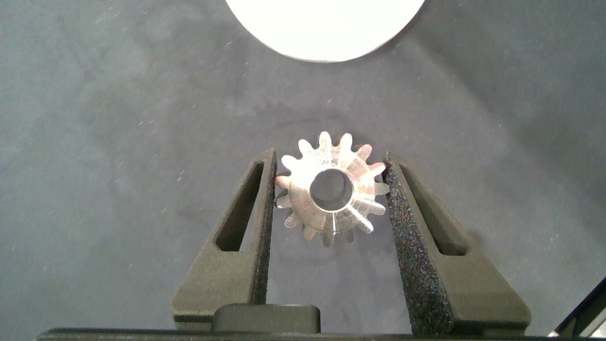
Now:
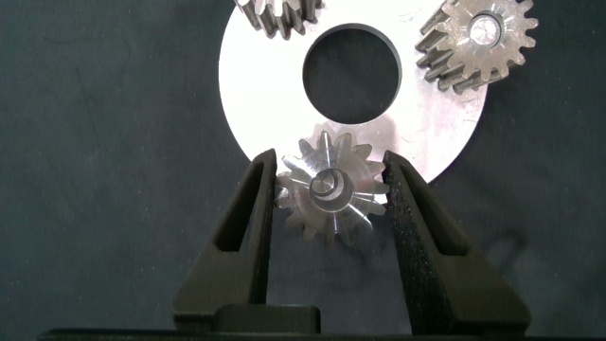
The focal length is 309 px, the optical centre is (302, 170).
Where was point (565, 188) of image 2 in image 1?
[508, 50]
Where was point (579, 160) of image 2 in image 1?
[518, 26]
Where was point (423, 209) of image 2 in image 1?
on the gripper
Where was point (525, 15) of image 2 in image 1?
out of view
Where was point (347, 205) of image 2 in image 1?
moved
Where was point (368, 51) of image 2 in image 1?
out of view
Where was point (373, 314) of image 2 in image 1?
hidden
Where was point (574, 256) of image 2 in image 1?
[517, 110]
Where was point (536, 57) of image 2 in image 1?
out of view
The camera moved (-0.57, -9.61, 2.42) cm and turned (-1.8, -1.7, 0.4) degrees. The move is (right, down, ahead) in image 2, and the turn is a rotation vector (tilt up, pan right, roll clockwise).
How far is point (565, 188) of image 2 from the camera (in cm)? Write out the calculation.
Same point in image 1: (508, 50)
Lens distortion: small
With the camera's turn undone = (508, 50) rotated by (1.8, 1.7, -0.4) degrees = (523, 35)
Parallax in y = 35 - 188 = -153 px
Pixels from centre = 35 - 170 = -135 px
Depth = (focal length * move down - pixels from centre * move ahead) / parallax = (309 * (-9.61) - (-135) * 2.42) / (-153) = (-2969.49 - (-326.7)) / (-153) = -2642.79 / (-153) = 17.3 cm
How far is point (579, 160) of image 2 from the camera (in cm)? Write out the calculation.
Same point in image 1: (518, 26)
Lens distortion: small
With the camera's turn undone = (518, 26) rotated by (1.8, 1.7, -0.4) degrees = (534, 9)
Parallax in y = 9 - 160 = -151 px
Pixels from centre = 9 - 170 = -161 px
Depth = (focal length * move down - pixels from centre * move ahead) / parallax = (309 * (-9.61) - (-161) * 2.42) / (-151) = (-2969.49 - (-389.62)) / (-151) = -2579.87 / (-151) = 17.1 cm
